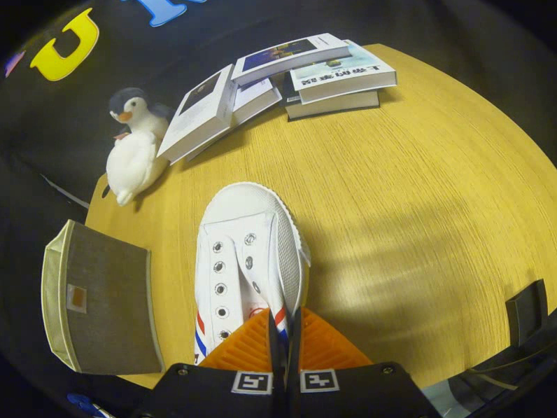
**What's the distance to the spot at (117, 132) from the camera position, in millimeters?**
659 mm or so.

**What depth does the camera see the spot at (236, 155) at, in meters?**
Maybe 0.403 m.

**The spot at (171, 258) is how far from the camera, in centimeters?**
It's about 35.4 cm away.

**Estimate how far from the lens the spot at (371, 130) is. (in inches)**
The camera is 12.4 in from the spot at (371, 130).

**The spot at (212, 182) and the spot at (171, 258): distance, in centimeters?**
Estimated: 16.7 cm.

